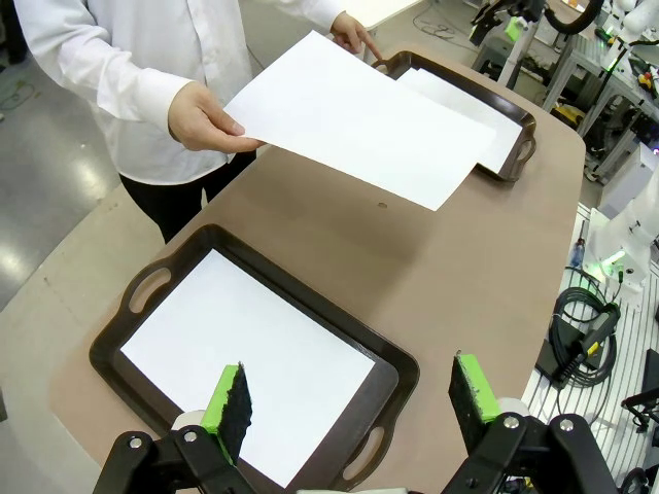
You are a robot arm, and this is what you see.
Query: Determine the distance from point (51, 192) to point (73, 15). I need it in inches.
Result: Just about 65.5 inches.
Query: Point (476, 457) closer than point (429, 381)? Return a boolean.
Result: True
Query: Which of point (51, 192) and point (73, 15) is at the greater distance from the camera?
Result: Point (51, 192).
